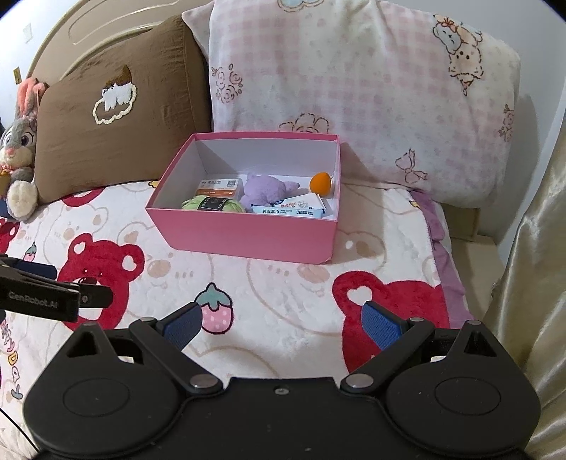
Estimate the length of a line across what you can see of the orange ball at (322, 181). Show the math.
Physical size ≈ 4.4 cm
Edges: (316, 194), (327, 173)
Apparent size = sqrt((327 - 316)^2 + (194 - 173)^2) = 24 px
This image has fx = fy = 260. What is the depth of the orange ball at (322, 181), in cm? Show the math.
Depth = focal length * physical size / apparent size = 260 * 4.4 / 24 = 47.7 cm
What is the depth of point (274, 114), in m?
0.437
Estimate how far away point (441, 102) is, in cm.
34.5
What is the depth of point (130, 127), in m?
0.456
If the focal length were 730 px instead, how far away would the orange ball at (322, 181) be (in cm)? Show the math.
Depth = focal length * physical size / apparent size = 730 * 4.4 / 24 = 133.8 cm
